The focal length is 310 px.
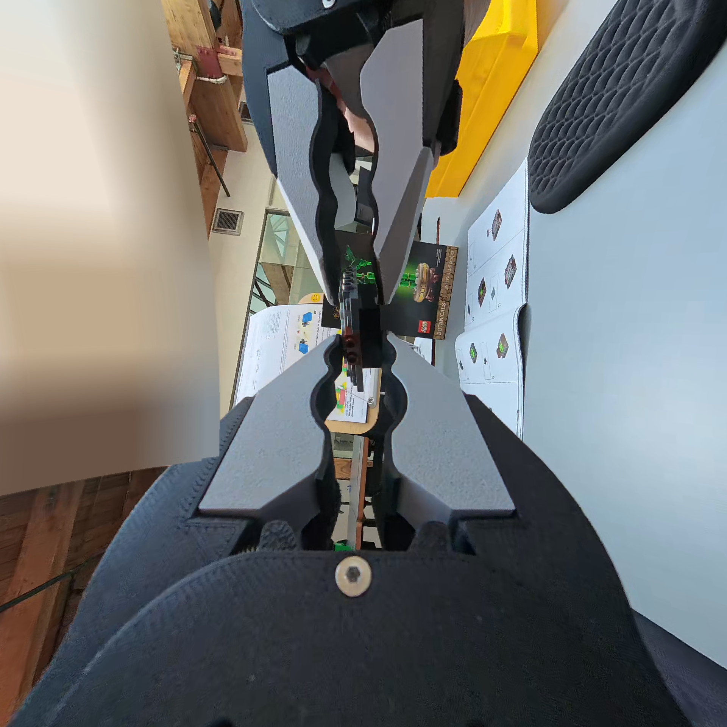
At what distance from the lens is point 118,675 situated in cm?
4.1

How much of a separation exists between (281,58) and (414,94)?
6.3 centimetres

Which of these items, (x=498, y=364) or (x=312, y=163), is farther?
(x=498, y=364)

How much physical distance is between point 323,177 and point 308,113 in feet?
0.08

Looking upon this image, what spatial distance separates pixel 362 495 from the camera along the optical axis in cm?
181.4

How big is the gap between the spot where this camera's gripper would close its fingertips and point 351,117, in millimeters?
116

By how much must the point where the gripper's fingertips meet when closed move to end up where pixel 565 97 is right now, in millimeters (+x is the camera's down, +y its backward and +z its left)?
(-253, -155, -205)

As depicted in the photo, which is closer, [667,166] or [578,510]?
[578,510]

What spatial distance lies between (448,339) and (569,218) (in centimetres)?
33.2

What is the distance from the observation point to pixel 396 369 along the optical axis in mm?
107

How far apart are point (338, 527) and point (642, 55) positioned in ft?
17.02

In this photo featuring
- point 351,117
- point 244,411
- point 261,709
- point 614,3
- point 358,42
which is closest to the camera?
point 261,709

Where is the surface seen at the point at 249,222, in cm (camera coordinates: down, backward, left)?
(-223.7, -483.8, 181.1)

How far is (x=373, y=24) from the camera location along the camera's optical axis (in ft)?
0.38

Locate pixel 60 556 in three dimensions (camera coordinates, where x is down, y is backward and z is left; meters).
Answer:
(1.656, -2.617, 2.601)

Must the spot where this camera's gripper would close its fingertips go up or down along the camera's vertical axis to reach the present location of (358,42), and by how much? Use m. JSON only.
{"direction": "up", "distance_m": 0.121}

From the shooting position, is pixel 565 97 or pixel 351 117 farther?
pixel 565 97

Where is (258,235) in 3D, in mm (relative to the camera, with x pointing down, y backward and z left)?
(-2022, -4812, 1664)

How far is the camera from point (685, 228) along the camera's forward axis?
0.668 feet

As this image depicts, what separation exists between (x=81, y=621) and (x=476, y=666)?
0.199 ft

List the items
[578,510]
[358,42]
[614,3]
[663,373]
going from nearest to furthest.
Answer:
1. [578,510]
2. [358,42]
3. [663,373]
4. [614,3]

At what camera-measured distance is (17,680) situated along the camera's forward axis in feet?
7.80

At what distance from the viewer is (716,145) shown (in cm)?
19.1

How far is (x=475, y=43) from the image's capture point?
38.5cm

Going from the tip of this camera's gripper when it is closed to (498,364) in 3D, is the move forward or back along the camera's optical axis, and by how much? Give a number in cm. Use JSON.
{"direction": "forward", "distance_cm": 25.9}

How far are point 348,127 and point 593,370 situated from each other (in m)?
0.27

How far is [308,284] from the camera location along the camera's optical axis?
497.1cm
